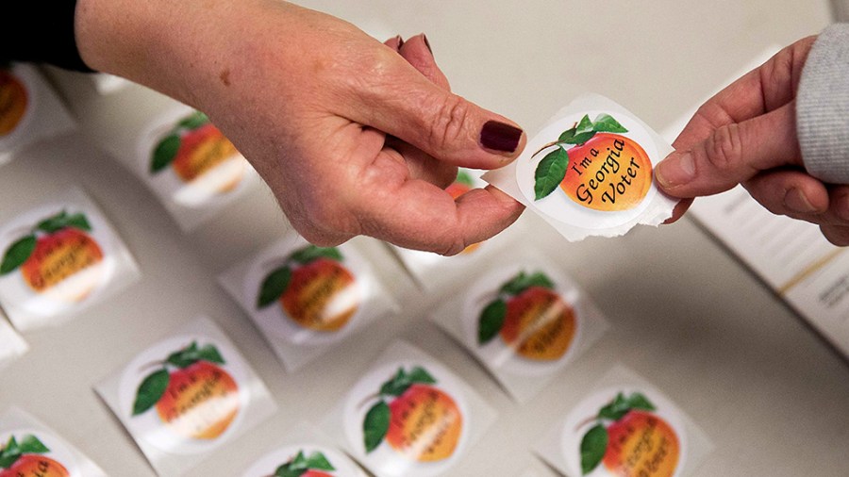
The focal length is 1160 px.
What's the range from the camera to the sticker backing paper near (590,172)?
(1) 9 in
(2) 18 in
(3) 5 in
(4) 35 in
2

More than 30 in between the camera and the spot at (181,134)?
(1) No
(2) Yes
1

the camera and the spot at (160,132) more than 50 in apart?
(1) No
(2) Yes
1

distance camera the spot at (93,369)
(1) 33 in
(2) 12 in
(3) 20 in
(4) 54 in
3

